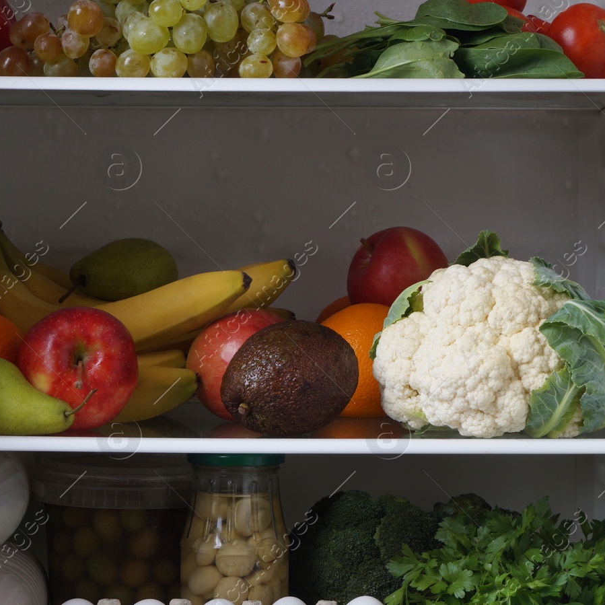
[INFO] the avocado seen at [289, 378] depth from viewpoint: 64.4 centimetres
[INFO] 3D distance between point [596, 408] and the banana seen at [178, 306]: 28.1 centimetres
[INFO] lens-to-bunch of bananas seen at [140, 313] distance: 73.6 centimetres
[INFO] larger camera distance point [430, 186] or the green pear seen at [2, 400]: point [430, 186]
